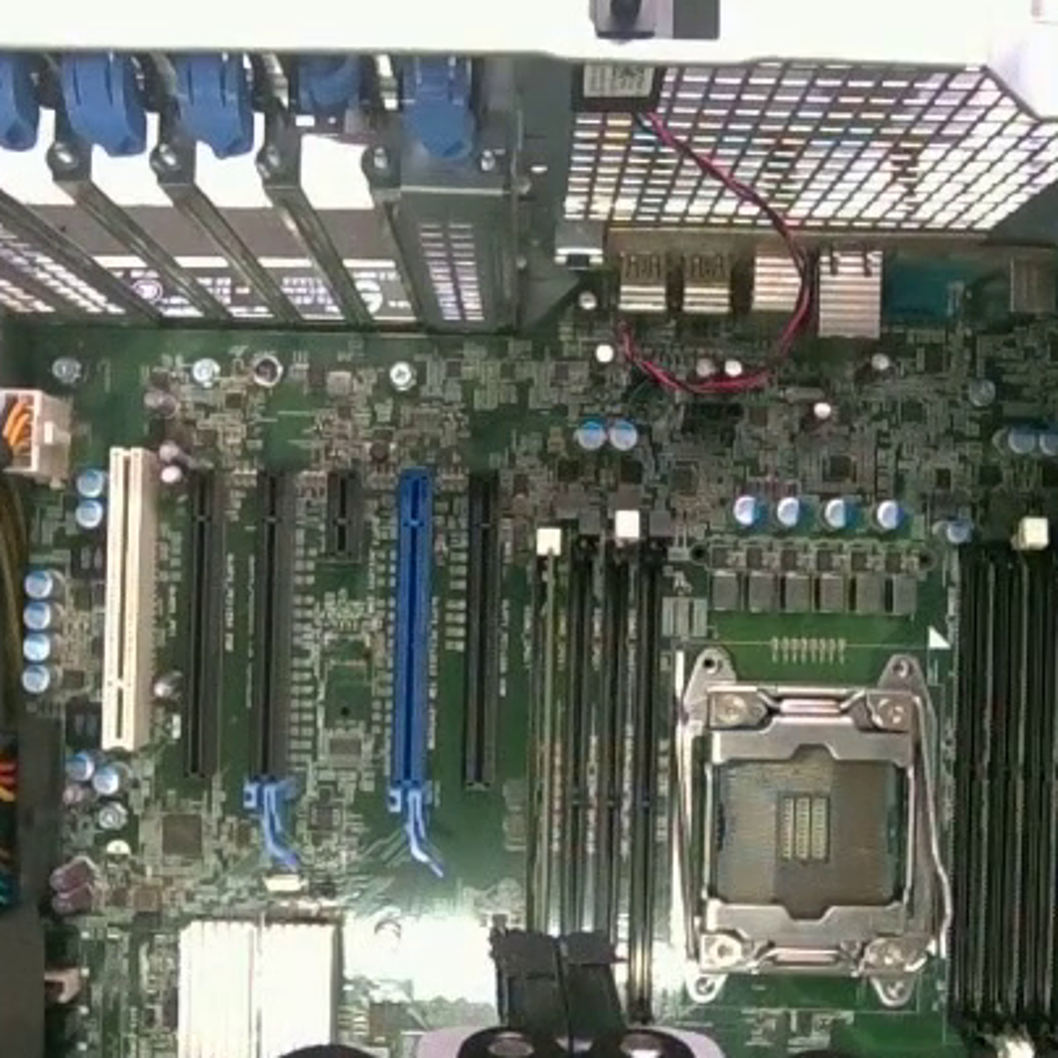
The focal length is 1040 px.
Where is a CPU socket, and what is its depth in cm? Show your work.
Pixel: (805, 813)
Edge pixels: (809, 970), (817, 687)
Apparent span = sqrt((817 - 809)^2 + (970 - 687)^2) = 283 px
Real span: about 8.2 cm
Distance from the camera = focal length * real span / apparent span = 1040 * 8.2 / 283 = 30.1 cm
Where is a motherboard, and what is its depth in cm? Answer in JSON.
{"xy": [438, 642], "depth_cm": 30.3}
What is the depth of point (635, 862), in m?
0.300
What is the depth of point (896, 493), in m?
0.303
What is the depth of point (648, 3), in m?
0.155
